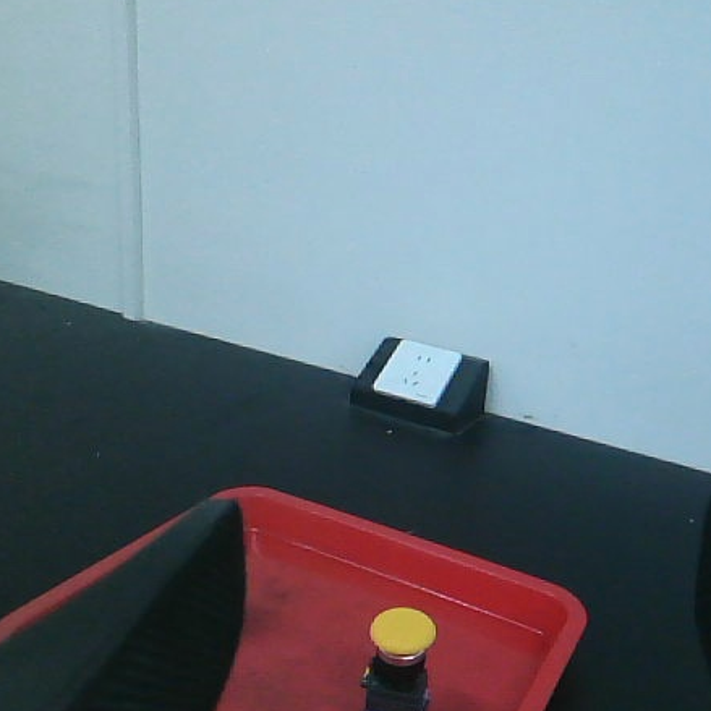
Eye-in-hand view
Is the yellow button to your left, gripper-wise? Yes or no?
Yes
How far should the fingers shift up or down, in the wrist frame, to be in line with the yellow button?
Down 25.3 cm
